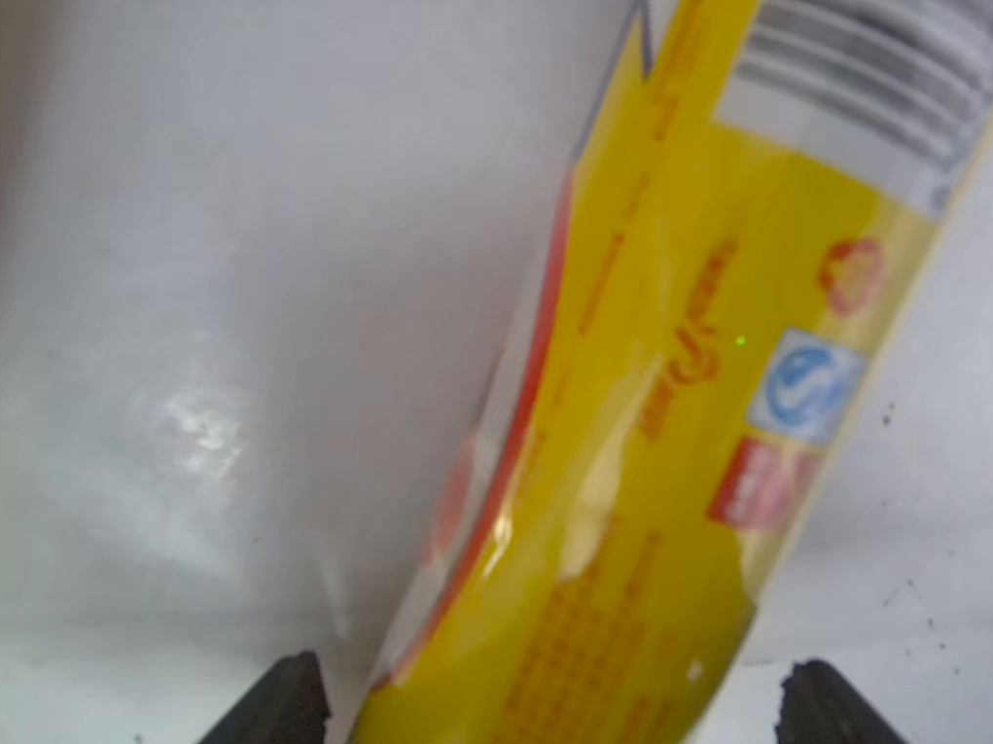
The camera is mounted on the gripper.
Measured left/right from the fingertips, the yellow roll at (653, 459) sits 8 mm right.
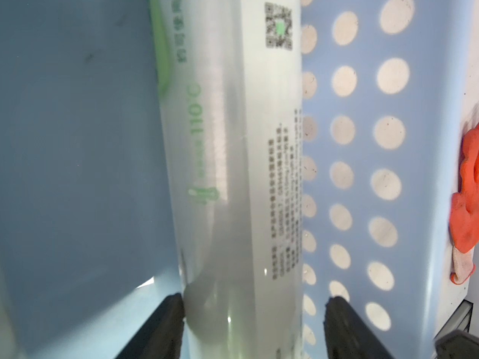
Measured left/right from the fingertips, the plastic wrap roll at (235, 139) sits 6 mm left.
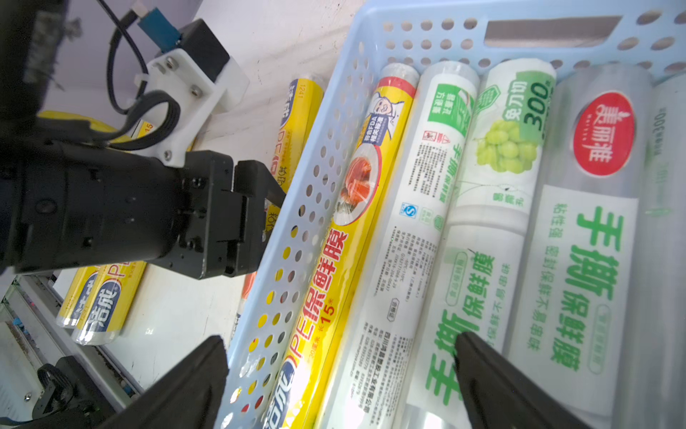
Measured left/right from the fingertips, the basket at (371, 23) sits 24 mm right.
